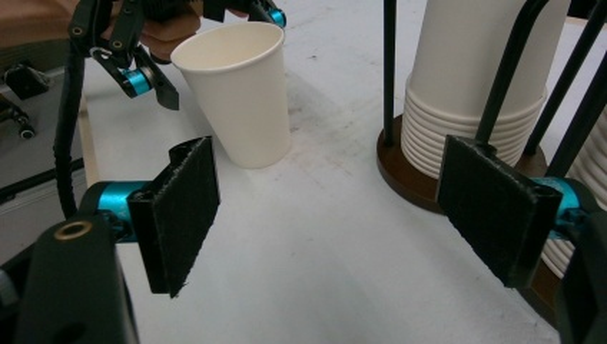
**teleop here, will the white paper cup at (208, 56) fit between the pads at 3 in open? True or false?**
true

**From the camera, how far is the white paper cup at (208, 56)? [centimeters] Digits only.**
23.1

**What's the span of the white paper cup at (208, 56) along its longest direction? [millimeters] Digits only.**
103

